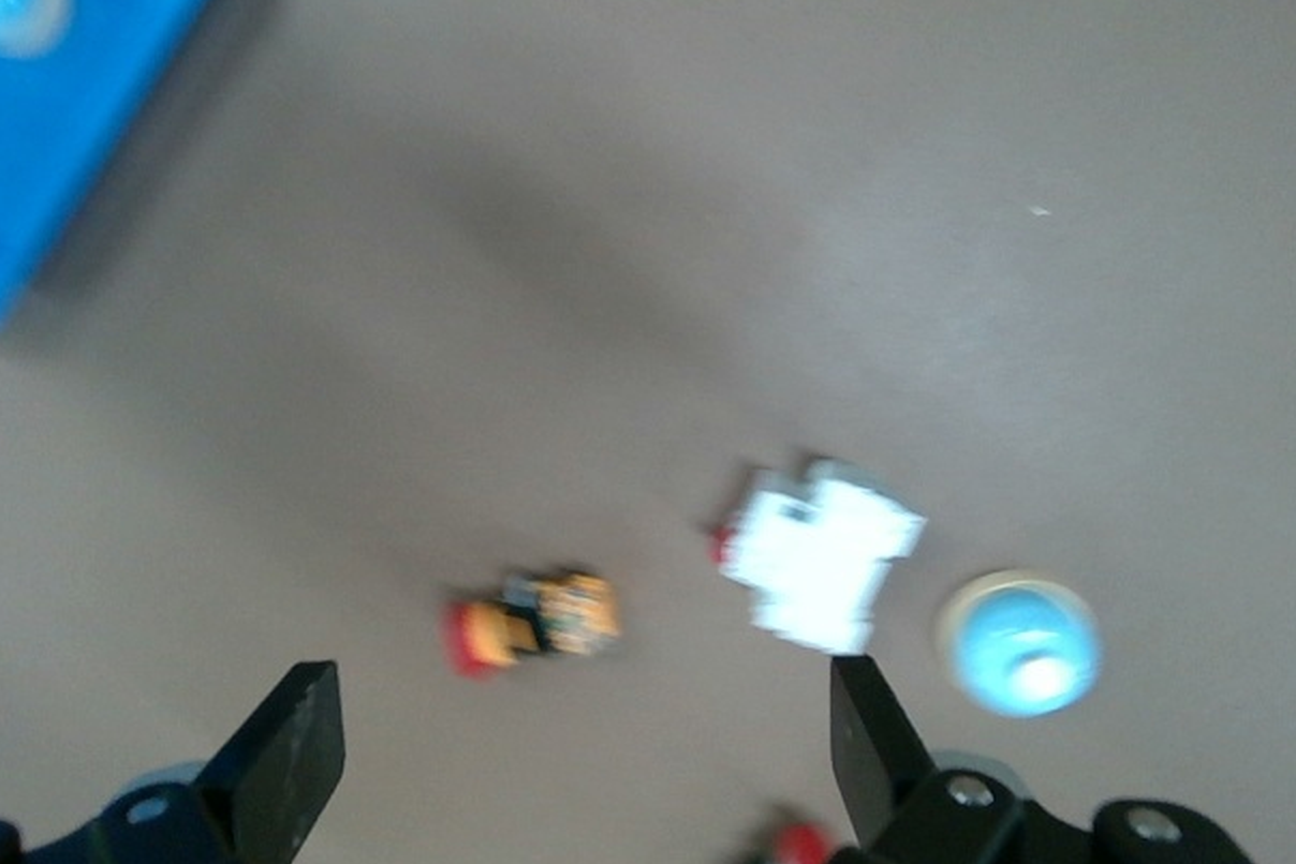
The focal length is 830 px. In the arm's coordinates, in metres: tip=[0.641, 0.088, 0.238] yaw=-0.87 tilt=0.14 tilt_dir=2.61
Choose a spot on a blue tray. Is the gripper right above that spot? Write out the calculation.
Blue tray: pixel (37, 125)
Going straight down, the gripper lands at: (680, 412)
Error right in the image ≈ -0.322 m
Error up in the image ≈ 0.142 m
Image right, in the arm's axes = (cos(yaw), sin(yaw)) = (cos(-0.87), sin(-0.87)) = (0.645, -0.764)
Image up, in the arm's axes = (-sin(yaw), cos(yaw)) = (0.764, 0.645)
Move = error right × image right + error up × image up = -0.322 × (0.645, -0.764) + 0.142 × (0.764, 0.645) = (-0.099, 0.338) m
New position = tip + move = (0.641, 0.088) + (-0.099, 0.338) = (0.542, 0.426) m
Length of the move = √((-0.099)² + 0.338²) = 0.352 m
Lined up (within 0.02 m)? 0.352 ≥ 0.02, so no
